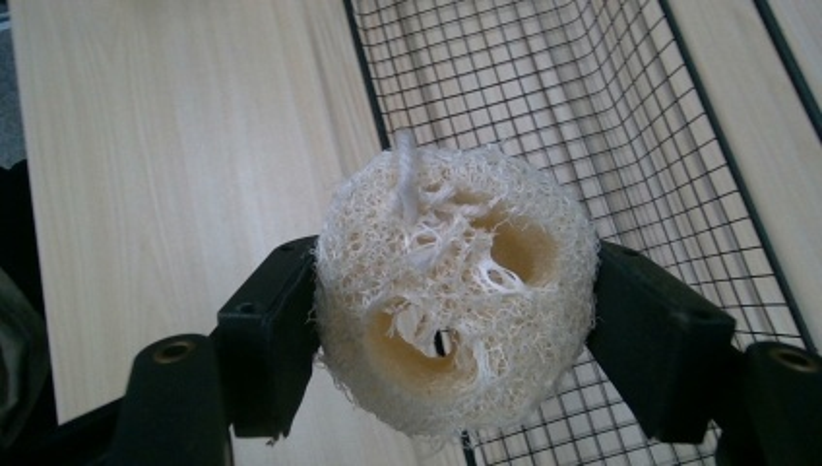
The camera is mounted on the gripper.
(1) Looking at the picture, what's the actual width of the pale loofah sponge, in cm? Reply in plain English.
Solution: Maybe 5.0 centimeters.
